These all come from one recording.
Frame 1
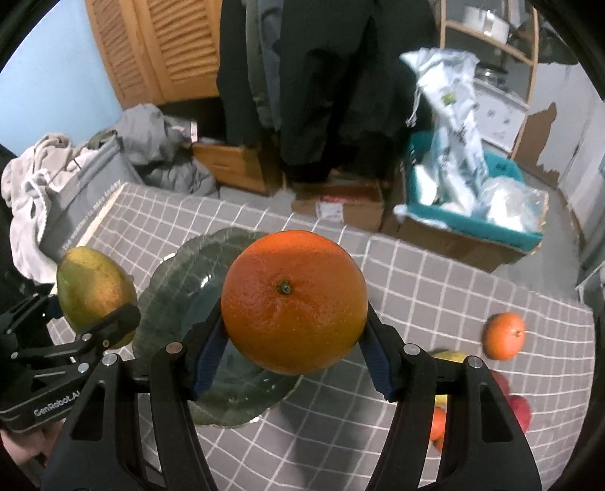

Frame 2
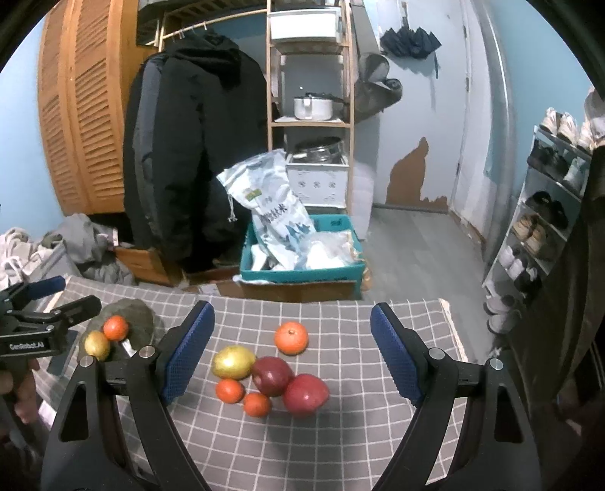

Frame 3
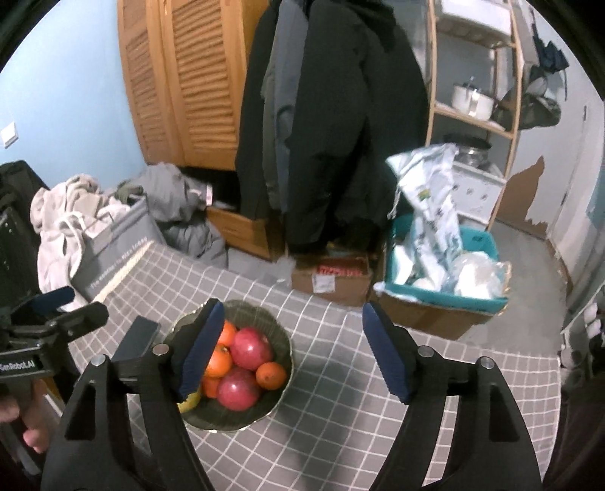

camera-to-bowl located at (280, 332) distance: 0.381 m.
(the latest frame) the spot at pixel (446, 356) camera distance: 0.313 m.
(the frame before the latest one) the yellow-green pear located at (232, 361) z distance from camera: 0.339 m.
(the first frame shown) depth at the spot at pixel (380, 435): 0.177 m.
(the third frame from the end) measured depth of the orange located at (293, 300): 0.081 m.
